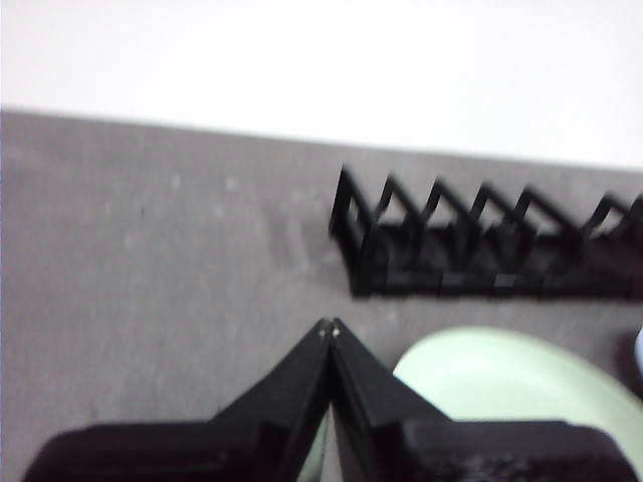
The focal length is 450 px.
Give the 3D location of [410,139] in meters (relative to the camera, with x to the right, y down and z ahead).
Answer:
(0.144, -0.183, 0.810)

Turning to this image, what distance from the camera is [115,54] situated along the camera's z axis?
2.068 feet

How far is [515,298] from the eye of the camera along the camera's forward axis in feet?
1.510

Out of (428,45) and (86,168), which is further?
(428,45)

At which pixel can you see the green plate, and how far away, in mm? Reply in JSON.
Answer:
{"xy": [501, 392], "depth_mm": 337}

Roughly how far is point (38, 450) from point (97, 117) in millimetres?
543

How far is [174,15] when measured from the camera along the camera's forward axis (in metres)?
0.623

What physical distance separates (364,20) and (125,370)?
1.954 ft

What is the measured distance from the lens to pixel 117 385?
0.290 m

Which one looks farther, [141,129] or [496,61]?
[496,61]

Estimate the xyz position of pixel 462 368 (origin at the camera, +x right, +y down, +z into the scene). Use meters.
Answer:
(0.100, 0.095, 0.345)

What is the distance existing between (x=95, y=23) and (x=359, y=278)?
0.507 meters

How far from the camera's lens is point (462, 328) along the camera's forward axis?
0.405 meters

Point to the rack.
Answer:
[483, 246]

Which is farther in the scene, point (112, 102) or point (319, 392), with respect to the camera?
point (112, 102)

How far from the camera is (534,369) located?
0.352 m

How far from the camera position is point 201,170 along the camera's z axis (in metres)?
0.585

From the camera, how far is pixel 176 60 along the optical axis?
2.142ft

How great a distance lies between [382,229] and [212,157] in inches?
10.78
